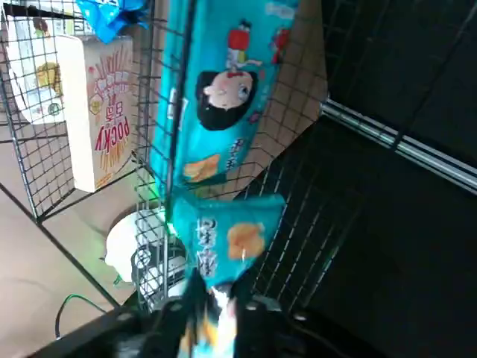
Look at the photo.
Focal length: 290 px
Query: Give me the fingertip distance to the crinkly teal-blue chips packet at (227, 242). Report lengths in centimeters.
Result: About 3.5 cm.
